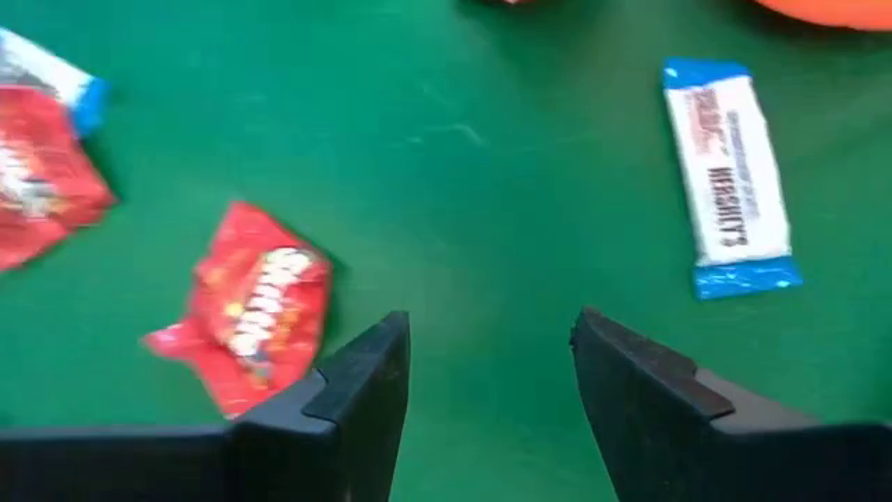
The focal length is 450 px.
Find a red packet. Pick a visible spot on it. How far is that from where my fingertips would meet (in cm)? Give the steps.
Where the fingertips would meet: pixel (497, 328), depth ≈ 10.9 cm
Red packet: pixel (245, 336), depth ≈ 18.6 cm
Forward = object depth − fingertip depth = 18.6 − 10.9 = 7.7 cm
Right of the fingertips ≈ -9.6 cm
Down from the fingertips ≈ 1.7 cm
Distance = √(forward² + right² + down²) = √(7.7² + (-9.6)² + 1.7²) = 12.4 cm
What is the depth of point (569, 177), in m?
0.189
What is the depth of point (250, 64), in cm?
22.6
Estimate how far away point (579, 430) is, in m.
0.173
